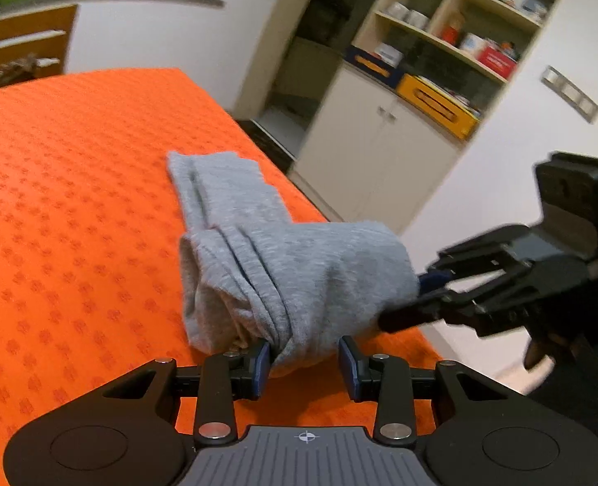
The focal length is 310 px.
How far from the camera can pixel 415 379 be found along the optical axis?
0.085 meters

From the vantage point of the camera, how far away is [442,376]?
0.254 feet

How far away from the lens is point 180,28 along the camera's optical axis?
135.0 centimetres

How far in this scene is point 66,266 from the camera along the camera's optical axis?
175mm

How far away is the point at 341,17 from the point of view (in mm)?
2295

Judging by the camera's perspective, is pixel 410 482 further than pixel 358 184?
No

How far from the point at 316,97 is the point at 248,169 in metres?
2.863

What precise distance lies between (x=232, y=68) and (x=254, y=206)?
193.2 cm

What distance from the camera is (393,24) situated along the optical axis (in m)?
1.182

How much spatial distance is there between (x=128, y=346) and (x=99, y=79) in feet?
1.684

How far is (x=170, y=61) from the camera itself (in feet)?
4.870

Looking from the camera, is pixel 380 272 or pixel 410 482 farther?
pixel 380 272

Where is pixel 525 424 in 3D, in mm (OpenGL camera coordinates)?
(53, -41, -47)

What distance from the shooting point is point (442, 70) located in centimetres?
117.4

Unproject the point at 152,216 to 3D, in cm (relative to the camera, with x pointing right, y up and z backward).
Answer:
(-12.5, 2.4, -24.3)

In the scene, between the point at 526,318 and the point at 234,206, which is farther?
the point at 234,206

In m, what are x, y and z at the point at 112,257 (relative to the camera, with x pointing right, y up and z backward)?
(-0.138, -0.008, -0.198)

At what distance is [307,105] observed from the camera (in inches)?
109.25

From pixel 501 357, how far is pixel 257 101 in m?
2.260

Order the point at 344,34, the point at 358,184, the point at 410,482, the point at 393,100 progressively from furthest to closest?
the point at 344,34 > the point at 358,184 > the point at 393,100 > the point at 410,482

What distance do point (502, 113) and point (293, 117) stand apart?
1950 mm

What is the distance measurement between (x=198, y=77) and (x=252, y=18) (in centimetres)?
51.4

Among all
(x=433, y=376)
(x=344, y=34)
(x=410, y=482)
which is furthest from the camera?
(x=344, y=34)
